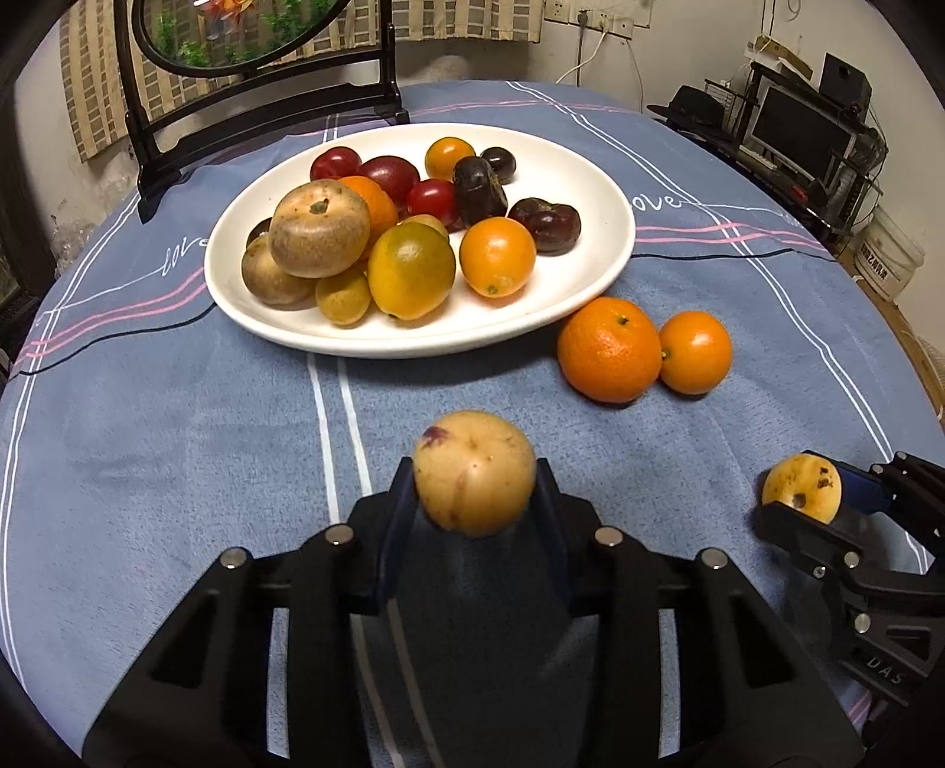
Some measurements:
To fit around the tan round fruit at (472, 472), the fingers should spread 3.7 cm.
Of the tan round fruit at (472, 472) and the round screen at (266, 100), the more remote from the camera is the round screen.
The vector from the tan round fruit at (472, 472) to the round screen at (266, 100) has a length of 115.9 cm.
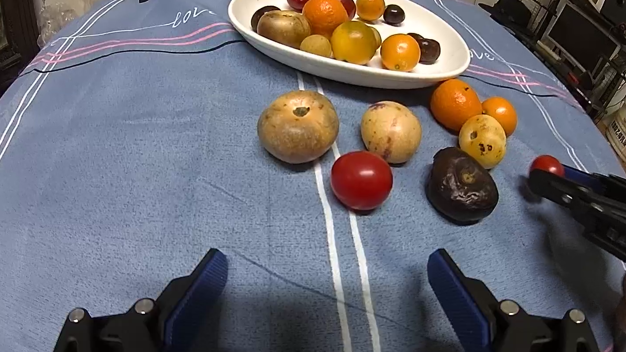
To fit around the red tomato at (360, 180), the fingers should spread 3.1 cm.
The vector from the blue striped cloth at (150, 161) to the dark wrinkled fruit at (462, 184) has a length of 18.1 cm.
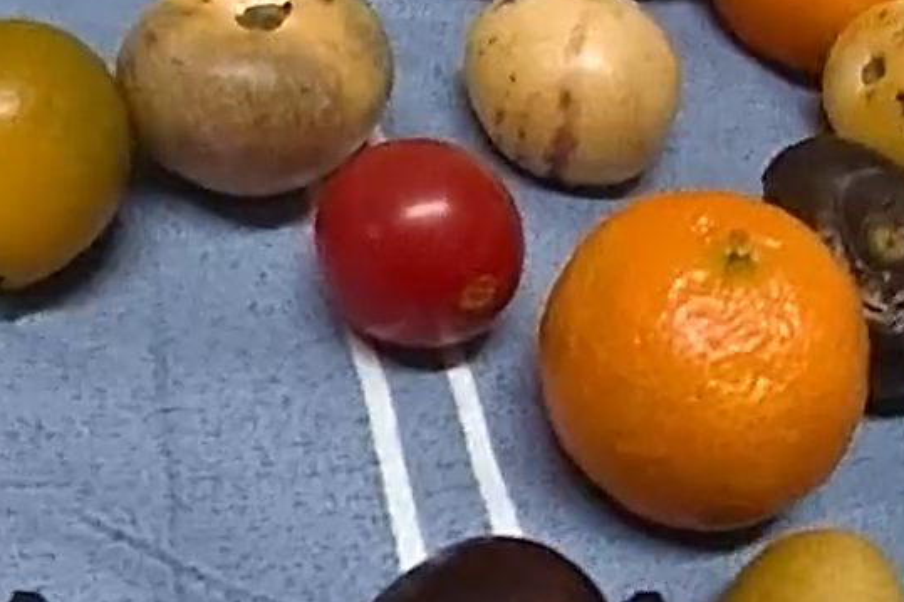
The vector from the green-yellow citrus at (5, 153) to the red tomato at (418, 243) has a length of 5.7 cm.
